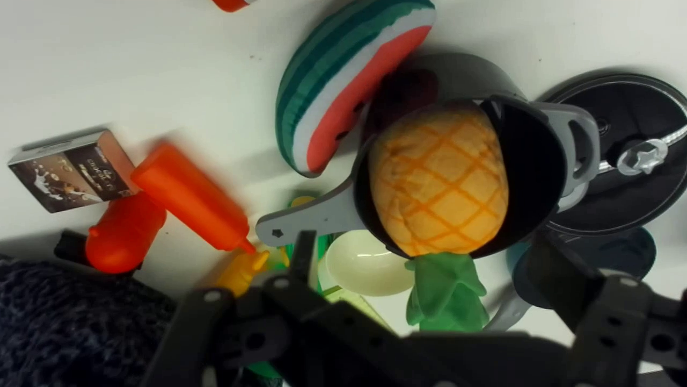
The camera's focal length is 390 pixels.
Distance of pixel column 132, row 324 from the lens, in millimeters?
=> 321
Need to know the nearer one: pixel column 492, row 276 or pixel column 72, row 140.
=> pixel column 72, row 140
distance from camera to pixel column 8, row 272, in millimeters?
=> 328
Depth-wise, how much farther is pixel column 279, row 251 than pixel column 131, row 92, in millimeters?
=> 82
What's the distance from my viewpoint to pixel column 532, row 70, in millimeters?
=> 262
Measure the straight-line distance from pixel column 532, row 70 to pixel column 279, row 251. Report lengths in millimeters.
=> 244
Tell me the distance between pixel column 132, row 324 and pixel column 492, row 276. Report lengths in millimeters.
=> 325
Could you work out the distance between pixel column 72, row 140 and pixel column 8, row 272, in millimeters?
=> 138
